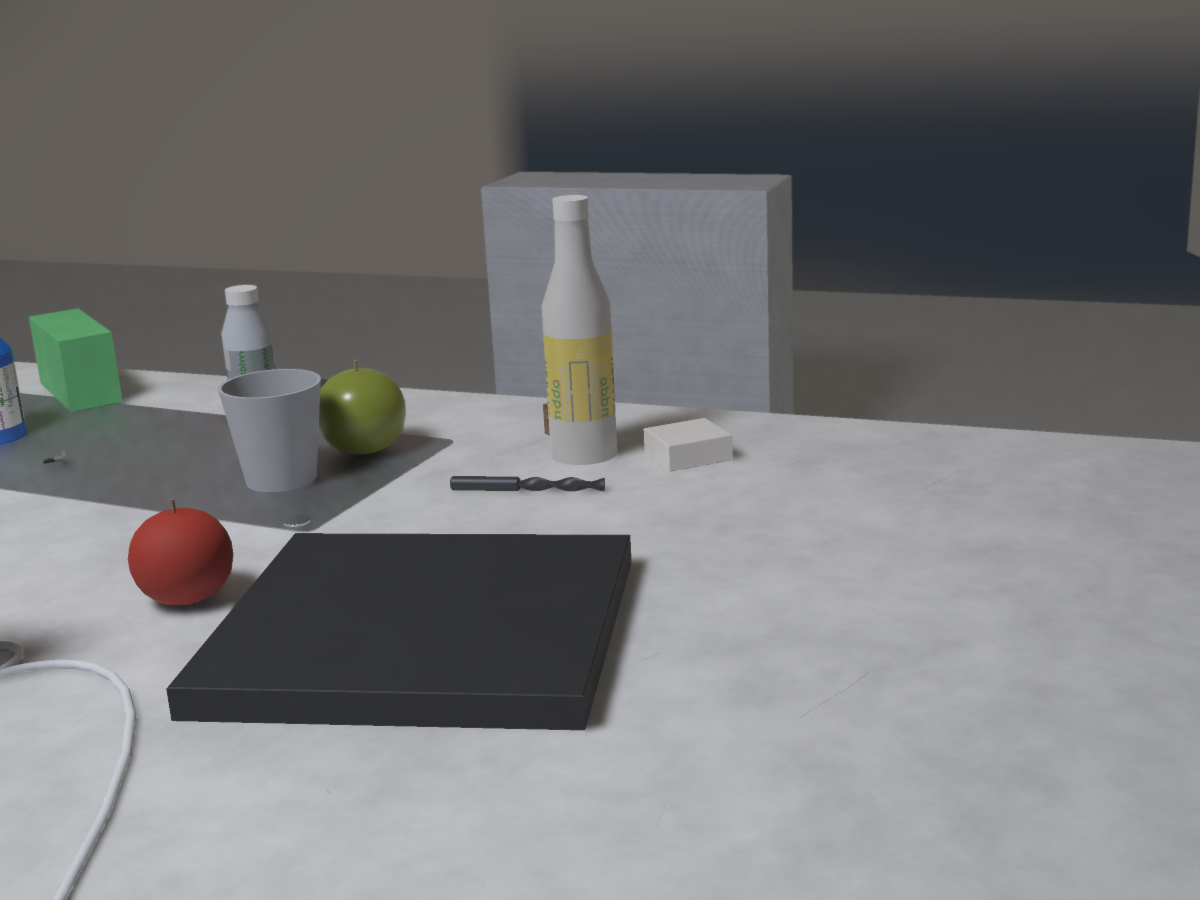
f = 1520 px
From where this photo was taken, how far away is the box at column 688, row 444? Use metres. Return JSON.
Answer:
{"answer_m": 1.32}
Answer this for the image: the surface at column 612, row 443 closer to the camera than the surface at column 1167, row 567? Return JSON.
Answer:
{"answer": false}
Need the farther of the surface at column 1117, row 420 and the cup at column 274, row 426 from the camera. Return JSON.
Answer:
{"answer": "surface at column 1117, row 420"}
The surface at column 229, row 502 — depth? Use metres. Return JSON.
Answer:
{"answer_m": 1.30}
